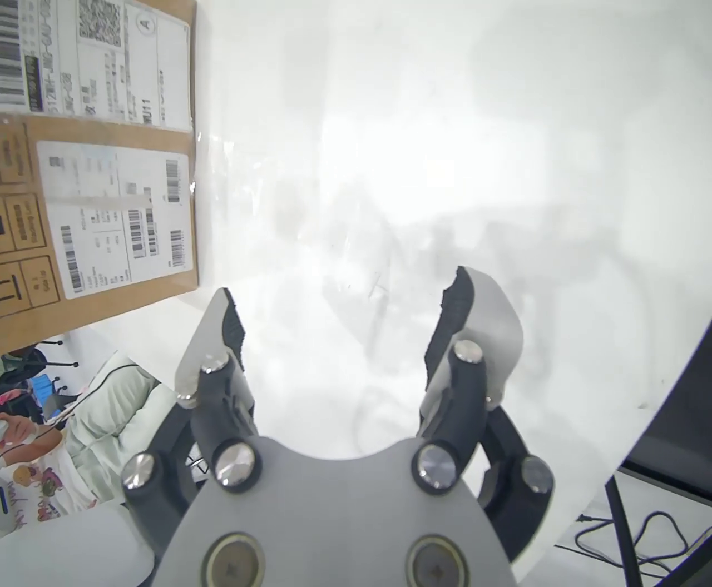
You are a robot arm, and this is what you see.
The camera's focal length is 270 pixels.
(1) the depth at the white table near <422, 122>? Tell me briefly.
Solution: About 13.0 centimeters.
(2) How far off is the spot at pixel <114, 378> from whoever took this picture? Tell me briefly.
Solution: It's 73.5 centimeters away.
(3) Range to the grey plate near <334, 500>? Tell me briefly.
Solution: 5.2 centimeters.
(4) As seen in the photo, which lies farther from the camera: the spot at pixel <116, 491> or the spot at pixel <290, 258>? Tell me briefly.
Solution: The spot at pixel <116, 491>, it's more distant.
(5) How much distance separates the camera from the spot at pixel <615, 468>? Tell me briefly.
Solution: About 12.3 centimeters from the camera.
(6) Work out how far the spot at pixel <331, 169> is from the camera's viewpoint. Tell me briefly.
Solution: Maybe 16.2 centimeters.
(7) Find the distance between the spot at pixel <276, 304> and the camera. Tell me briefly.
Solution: Looks like 21.9 centimeters.
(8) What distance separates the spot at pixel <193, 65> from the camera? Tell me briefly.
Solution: Somewhere near 19.1 centimeters.
